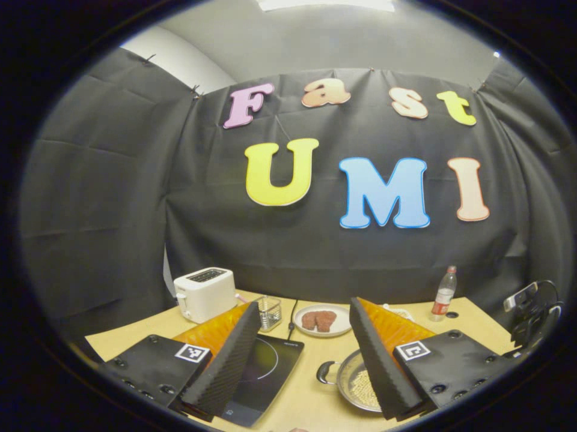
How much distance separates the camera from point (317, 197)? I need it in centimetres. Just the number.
78.9
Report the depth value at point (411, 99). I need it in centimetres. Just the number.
66.0
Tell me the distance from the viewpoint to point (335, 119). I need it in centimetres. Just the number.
78.4
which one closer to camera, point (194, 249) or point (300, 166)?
point (300, 166)
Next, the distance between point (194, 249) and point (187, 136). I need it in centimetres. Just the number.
81.1
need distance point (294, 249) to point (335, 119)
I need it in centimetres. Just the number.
71.0
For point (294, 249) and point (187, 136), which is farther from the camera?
point (187, 136)
